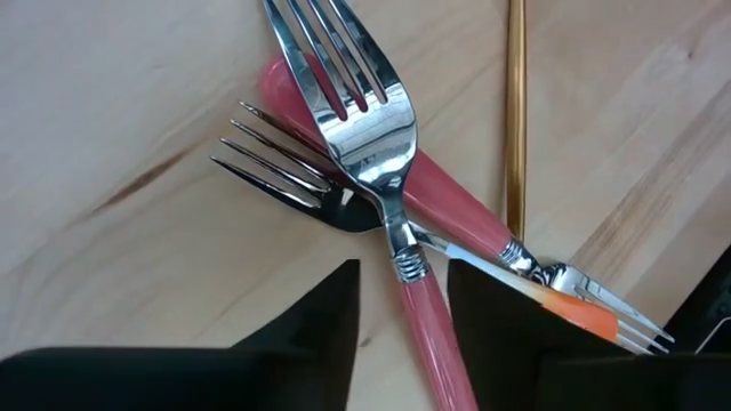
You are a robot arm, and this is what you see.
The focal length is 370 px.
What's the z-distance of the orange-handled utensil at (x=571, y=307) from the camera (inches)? 6.0 in
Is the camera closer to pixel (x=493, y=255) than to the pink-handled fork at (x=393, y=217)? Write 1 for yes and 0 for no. 0
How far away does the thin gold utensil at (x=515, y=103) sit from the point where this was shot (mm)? 139 mm
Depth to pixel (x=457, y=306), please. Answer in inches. 3.8 in
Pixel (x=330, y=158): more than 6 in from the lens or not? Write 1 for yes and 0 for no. 0
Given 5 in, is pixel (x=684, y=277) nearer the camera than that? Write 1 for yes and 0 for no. 0
